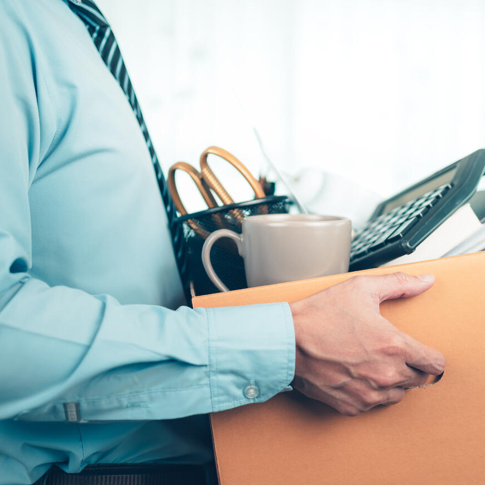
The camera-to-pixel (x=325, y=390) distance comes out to 43.2 cm.
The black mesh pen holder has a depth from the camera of 51.7 cm.
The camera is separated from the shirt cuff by 42.2 cm.
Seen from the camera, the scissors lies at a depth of 56.1 cm.
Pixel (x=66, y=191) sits 46.2 cm from the camera.
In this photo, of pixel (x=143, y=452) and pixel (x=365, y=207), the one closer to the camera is pixel (x=143, y=452).
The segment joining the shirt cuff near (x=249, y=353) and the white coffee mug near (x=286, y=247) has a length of 8.2 cm.
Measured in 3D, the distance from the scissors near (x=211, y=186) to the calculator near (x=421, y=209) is 19.3 cm.
